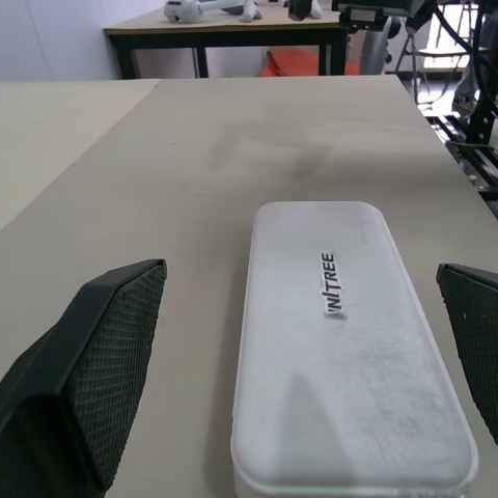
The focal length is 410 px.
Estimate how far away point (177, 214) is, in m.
0.309
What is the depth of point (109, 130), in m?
0.468
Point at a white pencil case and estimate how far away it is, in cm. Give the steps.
Location: (343, 357)
Edge pixels: (240, 349), (438, 349)
Apparent span = 438 − 240 = 198 px
Real span ≈ 8.1 cm
Distance from the camera = focal length × real span / apparent span = 410 × 8.1 / 198 = 16.8 cm
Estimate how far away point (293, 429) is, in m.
0.139
